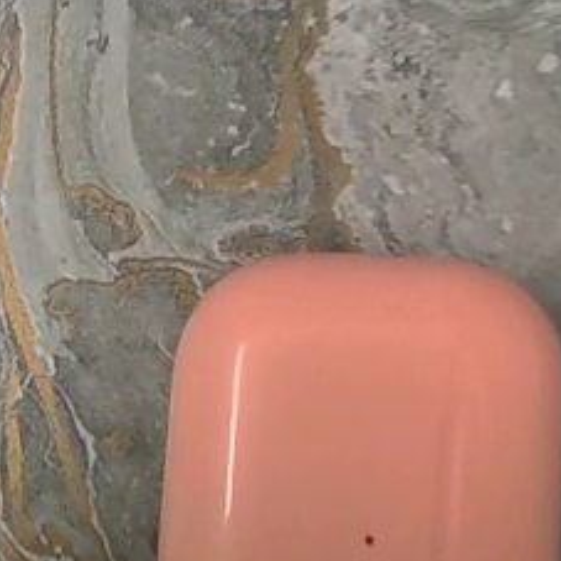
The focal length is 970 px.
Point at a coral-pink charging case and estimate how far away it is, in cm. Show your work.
Position in the image: (366, 421)
Edges: (162, 517), (559, 540)
Apparent size = sqrt((559 - 162)^2 + (540 - 517)^2) = 398 px
True size: about 4.3 cm
Distance = focal length * true size / apparent size = 970 * 4.3 / 398 = 10.5 cm
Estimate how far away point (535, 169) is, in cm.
12.5
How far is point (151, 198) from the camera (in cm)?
12.1
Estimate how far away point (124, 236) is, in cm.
12.1
